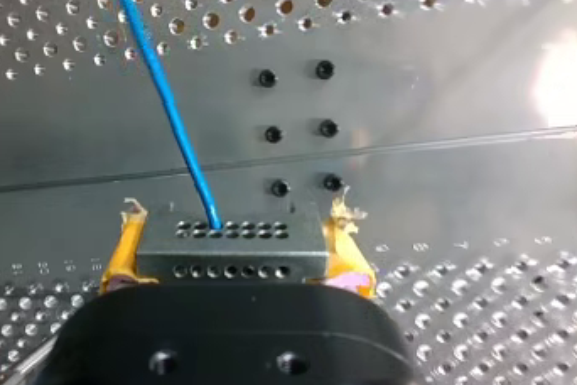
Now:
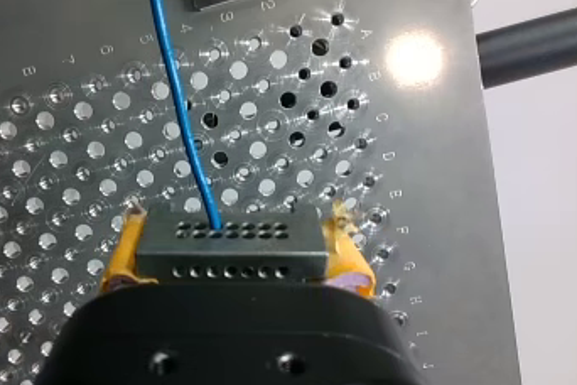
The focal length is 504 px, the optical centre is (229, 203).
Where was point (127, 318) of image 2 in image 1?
on the gripper
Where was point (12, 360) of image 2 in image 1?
out of view
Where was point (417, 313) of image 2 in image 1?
out of view
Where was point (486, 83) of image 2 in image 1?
out of view
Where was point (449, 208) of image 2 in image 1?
out of view
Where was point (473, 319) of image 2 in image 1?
out of view
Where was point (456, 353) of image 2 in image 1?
out of view
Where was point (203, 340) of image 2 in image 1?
on the gripper
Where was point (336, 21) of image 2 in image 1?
out of view
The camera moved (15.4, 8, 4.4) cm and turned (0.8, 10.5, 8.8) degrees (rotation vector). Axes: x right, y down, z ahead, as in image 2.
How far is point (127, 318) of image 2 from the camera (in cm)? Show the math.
Same point in image 1: it moves with the camera, so can't triangulate
Depth ≈ 7.9 cm
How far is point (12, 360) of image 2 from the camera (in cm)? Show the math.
Same point in image 1: out of view, so can't triangulate
Depth ≈ 28.8 cm
